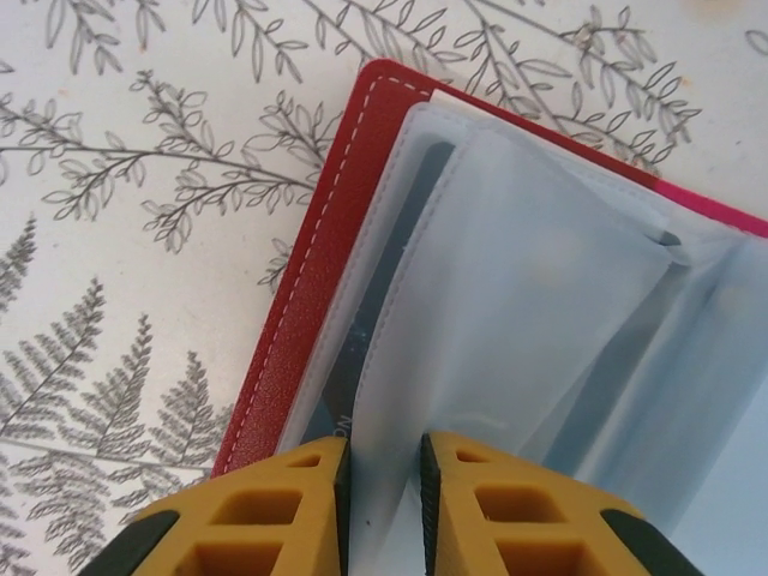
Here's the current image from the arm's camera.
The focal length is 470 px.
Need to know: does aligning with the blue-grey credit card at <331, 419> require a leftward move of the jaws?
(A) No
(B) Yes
(B) Yes
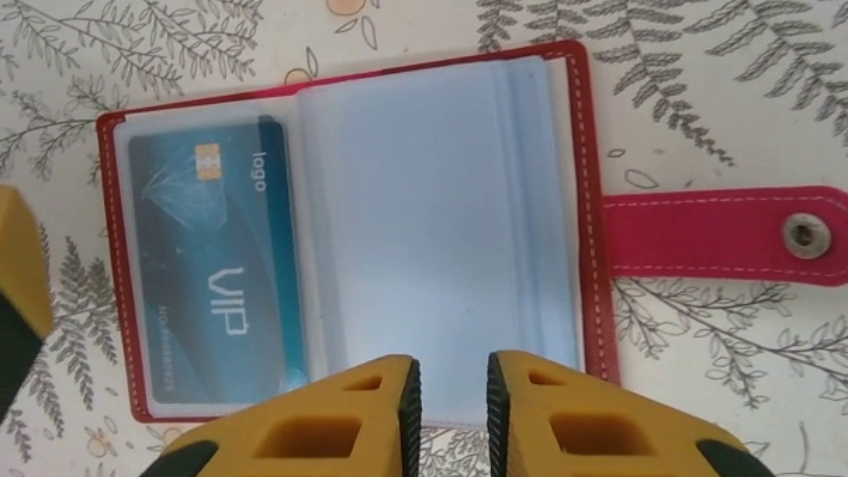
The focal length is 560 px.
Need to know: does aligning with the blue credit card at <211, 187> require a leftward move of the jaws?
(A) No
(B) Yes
(B) Yes
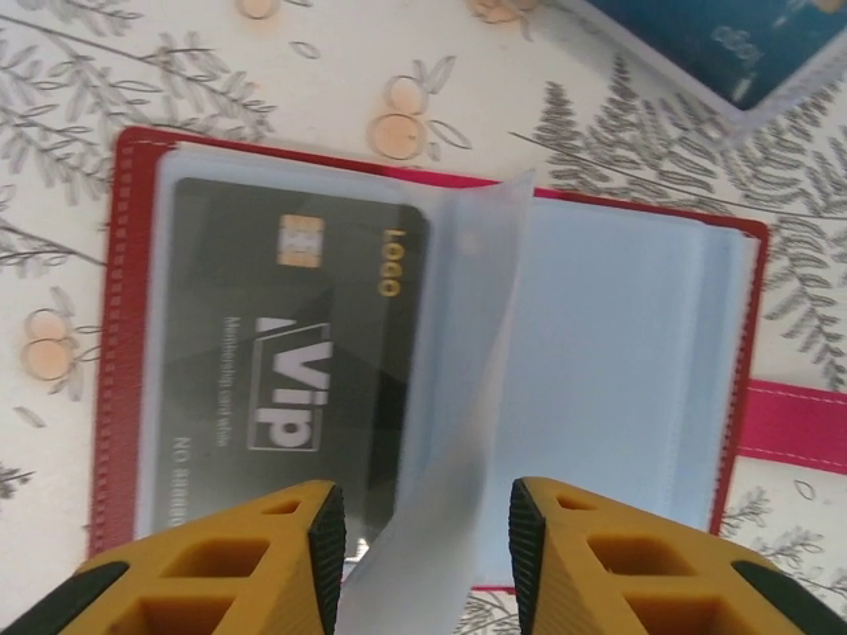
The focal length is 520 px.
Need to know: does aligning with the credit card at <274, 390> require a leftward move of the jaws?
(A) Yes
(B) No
(A) Yes
